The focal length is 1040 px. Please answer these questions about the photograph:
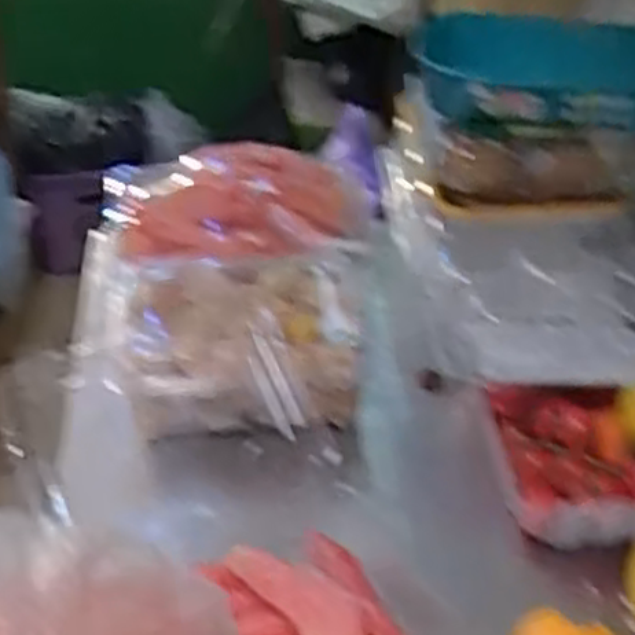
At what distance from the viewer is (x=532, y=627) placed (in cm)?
53.5

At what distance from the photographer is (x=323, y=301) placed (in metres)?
0.736

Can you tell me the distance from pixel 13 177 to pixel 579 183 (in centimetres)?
149.8

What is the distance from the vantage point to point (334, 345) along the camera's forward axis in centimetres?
67.0

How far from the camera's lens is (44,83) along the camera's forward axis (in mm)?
2268

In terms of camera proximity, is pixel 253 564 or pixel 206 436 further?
pixel 206 436

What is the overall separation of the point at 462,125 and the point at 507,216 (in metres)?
0.074

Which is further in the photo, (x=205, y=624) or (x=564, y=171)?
(x=564, y=171)

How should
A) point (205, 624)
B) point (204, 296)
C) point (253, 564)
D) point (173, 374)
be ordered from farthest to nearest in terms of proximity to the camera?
point (204, 296), point (173, 374), point (253, 564), point (205, 624)

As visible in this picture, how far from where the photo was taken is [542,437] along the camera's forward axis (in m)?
0.651

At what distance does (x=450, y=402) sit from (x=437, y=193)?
0.150 m

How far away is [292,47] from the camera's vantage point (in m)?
2.189

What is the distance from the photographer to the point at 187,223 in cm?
80.0

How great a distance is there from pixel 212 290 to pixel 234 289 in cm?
1.7

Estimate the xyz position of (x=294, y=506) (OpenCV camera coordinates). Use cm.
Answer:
(-1.6, 13.1, 71.6)

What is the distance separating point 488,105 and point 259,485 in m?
0.309

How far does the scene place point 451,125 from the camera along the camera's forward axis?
74.9cm

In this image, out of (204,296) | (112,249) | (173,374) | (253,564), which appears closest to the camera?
(253,564)

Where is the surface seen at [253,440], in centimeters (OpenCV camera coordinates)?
(-4.3, 8.2, 69.5)

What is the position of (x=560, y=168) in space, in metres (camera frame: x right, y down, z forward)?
(0.169, -0.103, 0.719)

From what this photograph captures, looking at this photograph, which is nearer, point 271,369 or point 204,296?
point 271,369

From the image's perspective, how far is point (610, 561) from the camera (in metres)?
0.617

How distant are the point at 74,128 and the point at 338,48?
0.561 m
